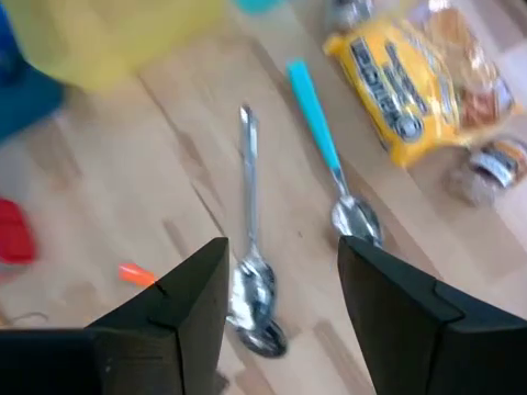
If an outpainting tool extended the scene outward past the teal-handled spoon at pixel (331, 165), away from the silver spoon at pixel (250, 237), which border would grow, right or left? right
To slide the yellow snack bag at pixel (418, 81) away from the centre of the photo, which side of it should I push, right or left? left
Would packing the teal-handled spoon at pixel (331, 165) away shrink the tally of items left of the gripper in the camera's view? no
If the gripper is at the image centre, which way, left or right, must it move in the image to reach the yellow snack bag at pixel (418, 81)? right
